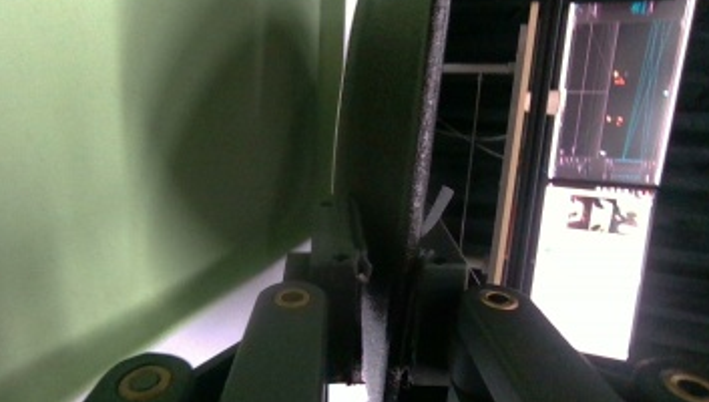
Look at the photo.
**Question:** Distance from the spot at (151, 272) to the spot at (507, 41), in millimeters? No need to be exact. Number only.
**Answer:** 1825

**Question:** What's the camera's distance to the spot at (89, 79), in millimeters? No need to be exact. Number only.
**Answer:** 113

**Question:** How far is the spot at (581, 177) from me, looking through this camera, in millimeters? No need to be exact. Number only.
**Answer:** 1741

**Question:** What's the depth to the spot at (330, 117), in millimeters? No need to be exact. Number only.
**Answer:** 245

